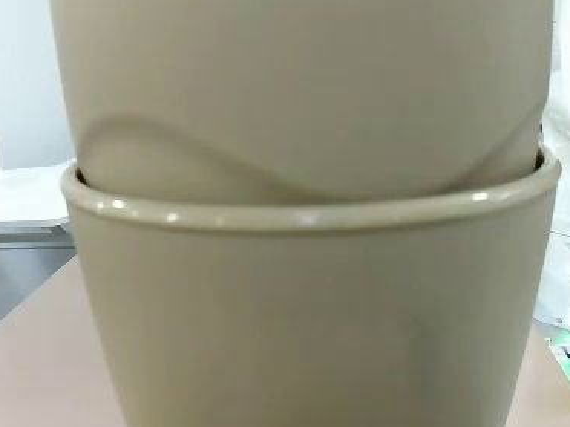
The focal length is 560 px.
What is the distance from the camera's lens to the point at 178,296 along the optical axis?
0.064 meters

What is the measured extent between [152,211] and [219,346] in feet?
0.059

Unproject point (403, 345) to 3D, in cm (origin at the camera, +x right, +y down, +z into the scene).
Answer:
(1.4, 1.6, 6.5)

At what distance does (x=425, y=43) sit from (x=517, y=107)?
0.053 feet

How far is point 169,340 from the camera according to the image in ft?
0.220

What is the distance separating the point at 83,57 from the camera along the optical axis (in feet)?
0.202

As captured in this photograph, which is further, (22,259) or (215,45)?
(22,259)

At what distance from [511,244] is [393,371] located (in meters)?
0.022

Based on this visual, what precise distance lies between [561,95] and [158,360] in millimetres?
795

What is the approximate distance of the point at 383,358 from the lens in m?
0.065

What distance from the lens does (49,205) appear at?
3.874 feet

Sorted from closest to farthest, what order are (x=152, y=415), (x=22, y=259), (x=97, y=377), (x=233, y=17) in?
(x=233, y=17), (x=152, y=415), (x=97, y=377), (x=22, y=259)

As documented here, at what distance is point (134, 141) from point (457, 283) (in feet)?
0.135

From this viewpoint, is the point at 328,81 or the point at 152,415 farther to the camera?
the point at 152,415

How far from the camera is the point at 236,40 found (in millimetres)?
54

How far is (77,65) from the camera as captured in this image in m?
0.063

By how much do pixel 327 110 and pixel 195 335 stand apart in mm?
31

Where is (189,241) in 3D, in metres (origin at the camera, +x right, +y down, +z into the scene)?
(-0.010, 0.003, 0.060)

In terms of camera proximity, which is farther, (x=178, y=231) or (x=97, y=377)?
(x=97, y=377)

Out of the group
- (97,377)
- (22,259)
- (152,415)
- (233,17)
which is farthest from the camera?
(22,259)

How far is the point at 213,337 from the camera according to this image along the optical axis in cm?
6.5

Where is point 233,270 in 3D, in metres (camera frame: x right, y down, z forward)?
(-0.006, 0.006, 0.060)

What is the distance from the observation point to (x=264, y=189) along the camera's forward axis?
0.196 feet
